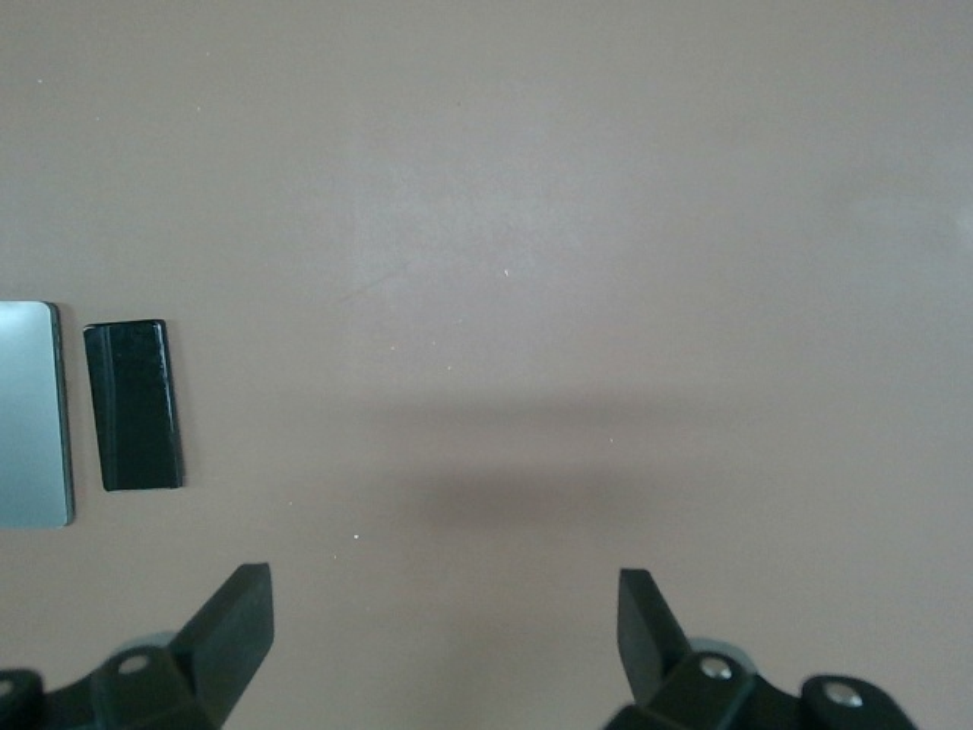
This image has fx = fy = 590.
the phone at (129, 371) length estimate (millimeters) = 156
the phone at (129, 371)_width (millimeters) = 75
